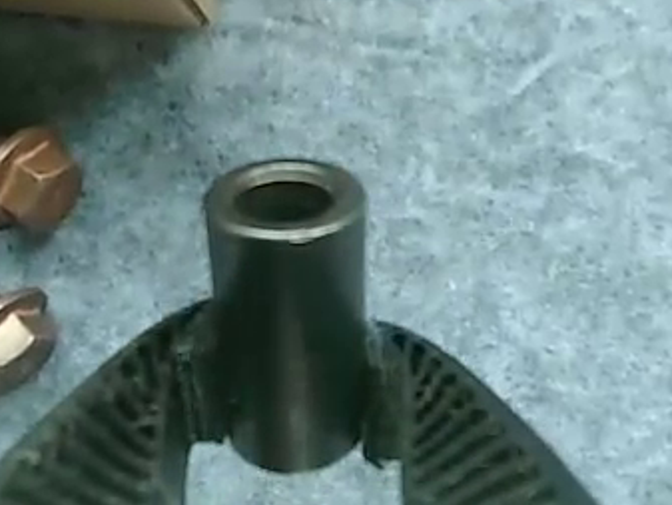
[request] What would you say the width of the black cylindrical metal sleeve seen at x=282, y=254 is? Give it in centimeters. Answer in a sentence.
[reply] A gripper closing on the black cylindrical metal sleeve seen at x=282, y=254 needs an opening of about 1.8 cm.
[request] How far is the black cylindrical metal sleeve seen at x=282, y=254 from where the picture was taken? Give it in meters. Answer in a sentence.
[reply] Seen from the camera, the black cylindrical metal sleeve seen at x=282, y=254 lies at a depth of 0.101 m.
